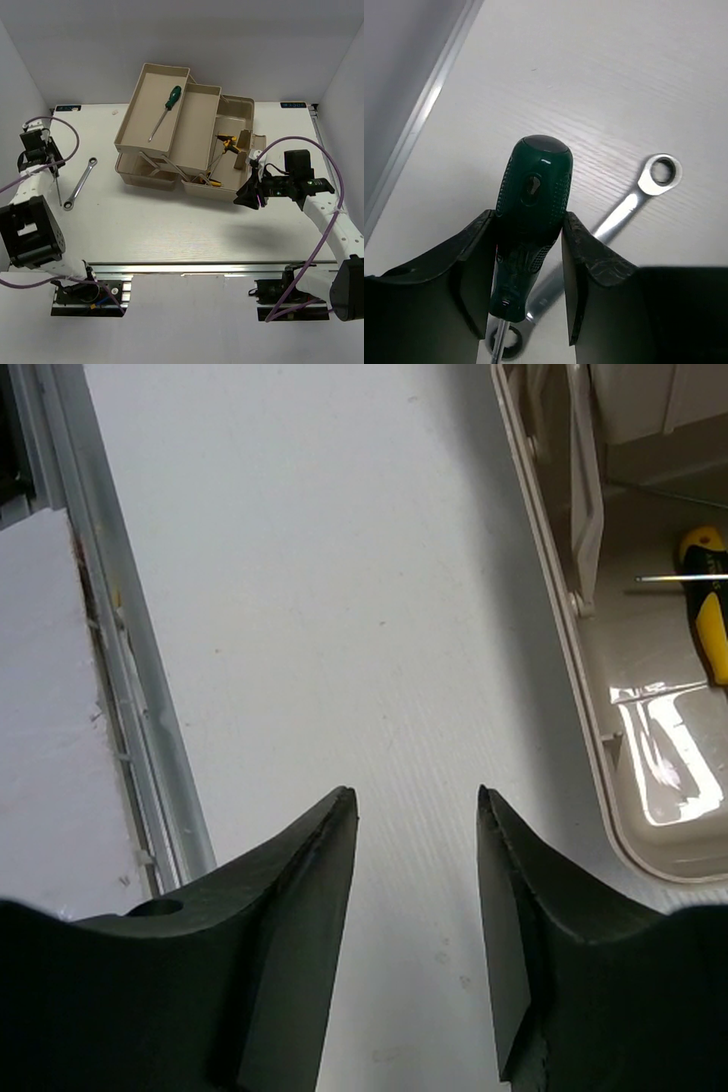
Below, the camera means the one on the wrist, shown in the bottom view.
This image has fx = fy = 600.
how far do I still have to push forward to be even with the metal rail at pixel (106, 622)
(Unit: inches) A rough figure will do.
8 in
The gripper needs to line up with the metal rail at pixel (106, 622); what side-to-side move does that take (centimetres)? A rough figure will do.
left by 21 cm
